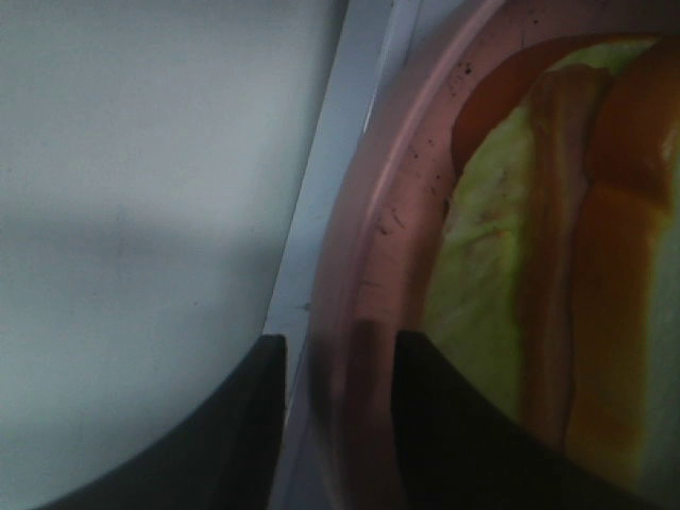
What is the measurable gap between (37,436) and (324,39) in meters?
0.158

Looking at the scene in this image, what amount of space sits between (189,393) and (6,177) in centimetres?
9.0

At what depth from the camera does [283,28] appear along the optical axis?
0.580 ft

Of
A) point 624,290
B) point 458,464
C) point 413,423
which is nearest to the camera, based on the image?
point 458,464

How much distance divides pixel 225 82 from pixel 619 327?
5.25 inches

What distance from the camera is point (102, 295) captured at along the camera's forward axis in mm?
167

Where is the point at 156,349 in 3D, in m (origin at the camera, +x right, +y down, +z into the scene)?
(-0.061, 0.038, 0.178)

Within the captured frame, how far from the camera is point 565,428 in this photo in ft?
0.452

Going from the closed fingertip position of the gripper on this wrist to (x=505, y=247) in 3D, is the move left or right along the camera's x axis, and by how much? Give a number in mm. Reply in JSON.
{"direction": "right", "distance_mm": 43}

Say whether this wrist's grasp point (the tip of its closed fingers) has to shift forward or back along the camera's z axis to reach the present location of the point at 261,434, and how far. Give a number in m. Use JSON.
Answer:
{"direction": "back", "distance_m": 0.032}

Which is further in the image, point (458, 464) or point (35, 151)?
point (35, 151)

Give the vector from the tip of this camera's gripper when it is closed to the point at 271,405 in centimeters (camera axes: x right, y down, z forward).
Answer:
(-1.3, 0.0, -2.4)

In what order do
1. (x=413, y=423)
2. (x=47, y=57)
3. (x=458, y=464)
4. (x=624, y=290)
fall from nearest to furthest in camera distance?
(x=458, y=464)
(x=413, y=423)
(x=624, y=290)
(x=47, y=57)

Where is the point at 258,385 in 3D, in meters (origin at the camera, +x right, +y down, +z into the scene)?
(-0.014, 0.026, 0.091)

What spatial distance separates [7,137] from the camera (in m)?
0.148

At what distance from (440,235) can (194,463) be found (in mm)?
91

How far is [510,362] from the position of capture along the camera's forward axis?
14.3cm

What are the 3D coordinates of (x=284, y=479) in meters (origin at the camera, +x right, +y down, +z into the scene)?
(-0.017, 0.073, 0.160)

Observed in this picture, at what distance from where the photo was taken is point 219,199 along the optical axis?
178 millimetres

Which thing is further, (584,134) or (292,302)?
(292,302)

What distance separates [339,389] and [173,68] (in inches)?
4.34

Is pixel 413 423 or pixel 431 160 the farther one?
pixel 431 160

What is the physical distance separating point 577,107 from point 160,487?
123 mm

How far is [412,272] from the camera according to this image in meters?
0.141

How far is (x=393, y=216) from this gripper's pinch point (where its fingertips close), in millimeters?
41

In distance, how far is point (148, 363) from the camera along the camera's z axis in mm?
177

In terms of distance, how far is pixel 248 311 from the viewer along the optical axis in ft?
0.627
